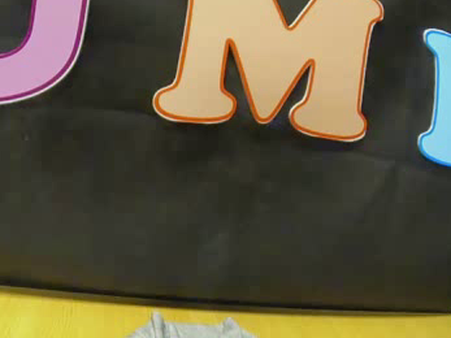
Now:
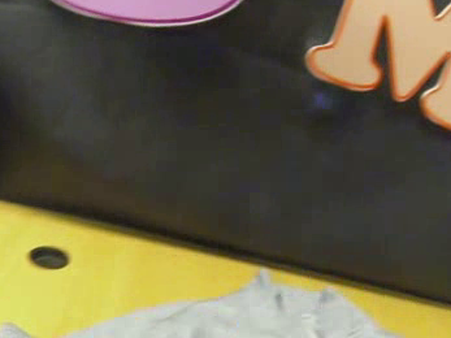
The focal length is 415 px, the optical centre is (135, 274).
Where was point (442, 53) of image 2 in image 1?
[303, 63]
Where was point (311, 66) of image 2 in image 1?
[159, 110]
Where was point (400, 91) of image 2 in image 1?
[261, 113]
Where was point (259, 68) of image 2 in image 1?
[113, 120]
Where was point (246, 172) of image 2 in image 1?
[124, 222]
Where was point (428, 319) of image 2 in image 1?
[352, 331]
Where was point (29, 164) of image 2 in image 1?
out of view
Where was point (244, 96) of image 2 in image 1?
[105, 152]
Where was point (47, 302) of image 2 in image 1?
out of view
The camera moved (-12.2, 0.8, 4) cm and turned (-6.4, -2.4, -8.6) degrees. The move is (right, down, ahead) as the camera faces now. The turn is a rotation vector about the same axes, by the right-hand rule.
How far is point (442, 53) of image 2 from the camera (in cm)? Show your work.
In image 1: (303, 63)
Lens distortion: too large to triangulate
Estimated depth ≈ 36.4 cm
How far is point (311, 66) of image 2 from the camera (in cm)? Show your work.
In image 1: (159, 110)
Lens distortion: too large to triangulate
Estimated depth ≈ 42.1 cm
